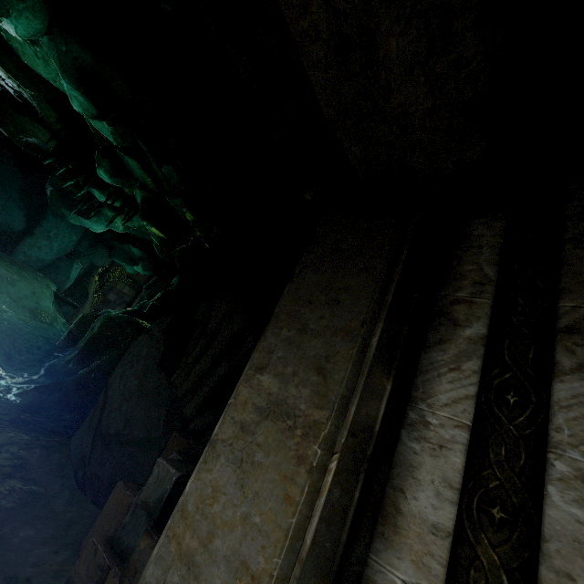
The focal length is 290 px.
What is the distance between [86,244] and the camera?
79.4 ft

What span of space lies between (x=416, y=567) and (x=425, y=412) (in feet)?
1.39

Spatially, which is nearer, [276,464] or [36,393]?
[276,464]

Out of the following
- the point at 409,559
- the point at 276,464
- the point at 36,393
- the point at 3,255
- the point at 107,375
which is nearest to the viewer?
the point at 409,559

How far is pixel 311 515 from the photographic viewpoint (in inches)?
38.4

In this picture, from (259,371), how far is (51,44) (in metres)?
11.3

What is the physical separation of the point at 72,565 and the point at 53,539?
48 centimetres

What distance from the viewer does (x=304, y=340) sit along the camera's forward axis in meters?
1.30

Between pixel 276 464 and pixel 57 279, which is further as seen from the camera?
pixel 57 279

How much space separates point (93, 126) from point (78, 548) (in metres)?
14.9

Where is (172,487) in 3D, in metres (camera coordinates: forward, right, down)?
(2.30, -0.95, 1.54)

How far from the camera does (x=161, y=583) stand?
1.01m

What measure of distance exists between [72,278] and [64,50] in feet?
65.8

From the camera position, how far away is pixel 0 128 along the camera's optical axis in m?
16.2

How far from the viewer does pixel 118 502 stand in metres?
2.92

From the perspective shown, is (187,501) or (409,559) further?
(187,501)

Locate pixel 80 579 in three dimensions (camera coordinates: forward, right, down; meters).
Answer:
(2.34, -1.70, 2.31)

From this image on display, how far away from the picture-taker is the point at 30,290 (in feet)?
58.4

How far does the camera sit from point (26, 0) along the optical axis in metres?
6.64

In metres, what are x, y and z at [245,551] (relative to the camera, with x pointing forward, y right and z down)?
(0.94, -0.15, 0.84)

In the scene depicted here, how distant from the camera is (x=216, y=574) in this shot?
37.3 inches

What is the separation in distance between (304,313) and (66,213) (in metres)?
22.7

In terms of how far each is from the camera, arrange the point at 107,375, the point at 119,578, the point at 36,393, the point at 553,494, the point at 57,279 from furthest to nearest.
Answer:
the point at 57,279, the point at 107,375, the point at 36,393, the point at 119,578, the point at 553,494
